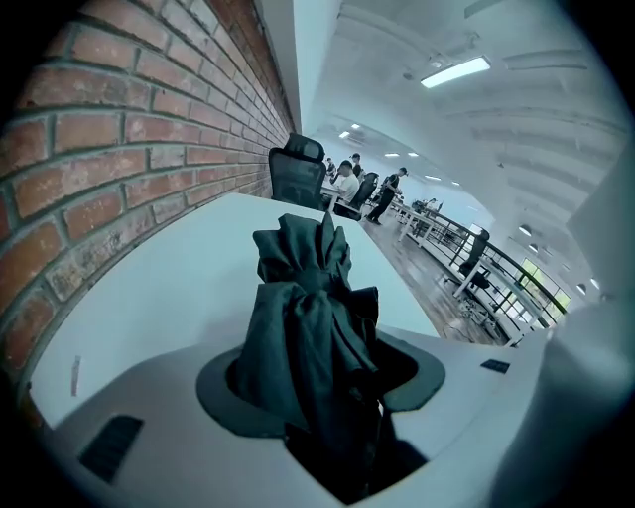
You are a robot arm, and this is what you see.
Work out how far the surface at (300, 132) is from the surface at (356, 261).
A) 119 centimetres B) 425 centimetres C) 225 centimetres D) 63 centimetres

C

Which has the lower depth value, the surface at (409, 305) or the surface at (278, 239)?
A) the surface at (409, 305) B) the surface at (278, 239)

B

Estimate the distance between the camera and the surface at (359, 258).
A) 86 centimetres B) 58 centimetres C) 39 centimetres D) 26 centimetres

C

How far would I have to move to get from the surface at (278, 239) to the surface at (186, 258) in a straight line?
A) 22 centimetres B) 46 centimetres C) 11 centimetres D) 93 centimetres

A

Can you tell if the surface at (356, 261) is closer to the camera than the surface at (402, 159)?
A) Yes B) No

A

